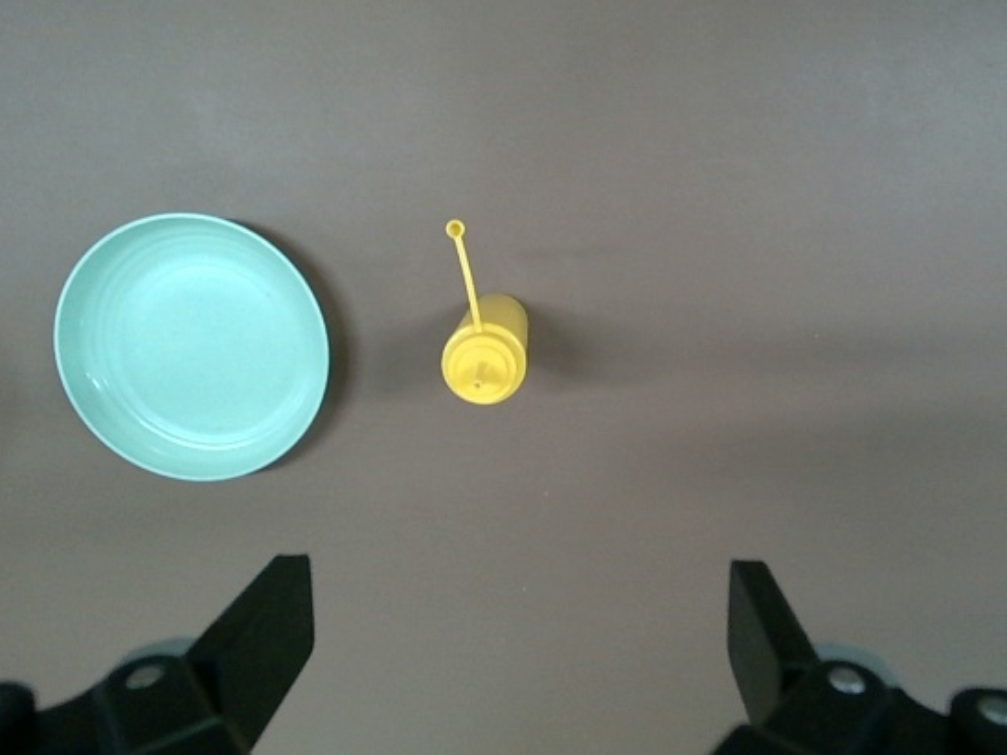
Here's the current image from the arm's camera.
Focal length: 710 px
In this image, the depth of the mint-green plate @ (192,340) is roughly 53.6 cm.
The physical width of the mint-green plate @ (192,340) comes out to 19.6 cm.
